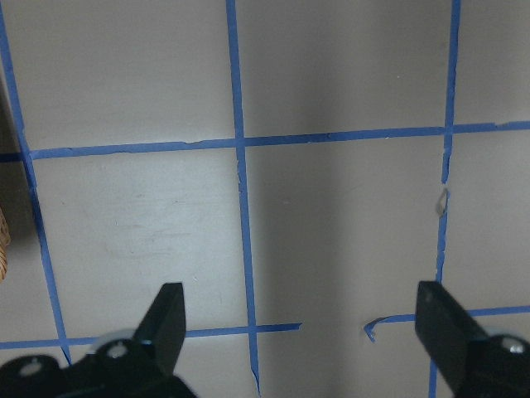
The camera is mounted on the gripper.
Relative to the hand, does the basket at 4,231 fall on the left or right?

left

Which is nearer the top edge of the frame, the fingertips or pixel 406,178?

pixel 406,178

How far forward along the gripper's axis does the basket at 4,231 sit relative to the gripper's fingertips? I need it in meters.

0.26

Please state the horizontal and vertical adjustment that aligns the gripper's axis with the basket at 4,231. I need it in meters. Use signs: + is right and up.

-0.31, -0.05

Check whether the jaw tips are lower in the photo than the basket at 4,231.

yes

